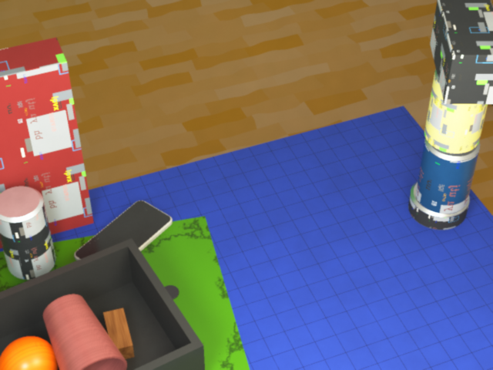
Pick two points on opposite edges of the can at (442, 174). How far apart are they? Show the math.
Actual span: about 7.1 cm
Opposite edges: (420, 170), (471, 179)
Apparent span = sqrt((471 - 420)^2 + (179 - 170)^2) = 52 px
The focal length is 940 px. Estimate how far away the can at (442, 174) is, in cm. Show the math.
Distance = focal length * actual span / apparent span = 940 * 7.1 / 52 = 128.3 cm
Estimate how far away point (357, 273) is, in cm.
129.7
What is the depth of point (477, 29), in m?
1.143
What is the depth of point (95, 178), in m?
2.583
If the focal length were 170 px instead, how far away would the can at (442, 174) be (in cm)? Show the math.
Distance = focal length * actual span / apparent span = 170 * 7.1 / 52 = 23.2 cm
